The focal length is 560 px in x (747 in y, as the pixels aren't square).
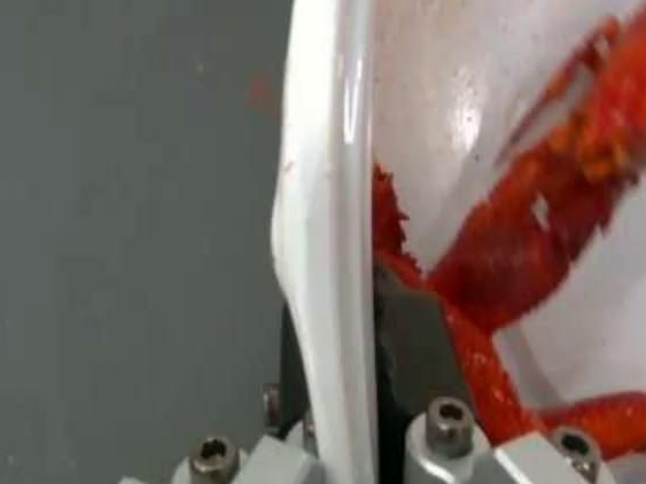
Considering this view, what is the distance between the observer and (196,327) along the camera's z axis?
0.164 meters

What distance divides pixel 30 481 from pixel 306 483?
97 mm

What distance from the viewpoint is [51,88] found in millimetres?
186

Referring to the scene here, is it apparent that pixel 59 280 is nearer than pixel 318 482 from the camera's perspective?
No

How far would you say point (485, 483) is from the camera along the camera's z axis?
83mm

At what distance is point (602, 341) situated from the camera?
0.546 feet

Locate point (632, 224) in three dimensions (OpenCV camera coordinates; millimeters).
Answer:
(91, -4, 167)

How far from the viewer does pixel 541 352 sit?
0.541 ft

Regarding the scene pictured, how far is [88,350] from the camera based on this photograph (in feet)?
0.511

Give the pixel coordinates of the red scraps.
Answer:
[598, 156]

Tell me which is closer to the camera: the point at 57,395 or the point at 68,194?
the point at 57,395

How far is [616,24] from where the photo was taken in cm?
16.1

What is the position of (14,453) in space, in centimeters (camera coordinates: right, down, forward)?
(-8.2, 4.2, 14.2)

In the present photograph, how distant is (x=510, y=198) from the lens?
0.158m

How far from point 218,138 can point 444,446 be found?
123 millimetres

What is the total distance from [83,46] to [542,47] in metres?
0.150

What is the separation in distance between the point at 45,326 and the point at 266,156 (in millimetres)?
80

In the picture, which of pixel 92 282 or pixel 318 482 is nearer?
pixel 318 482
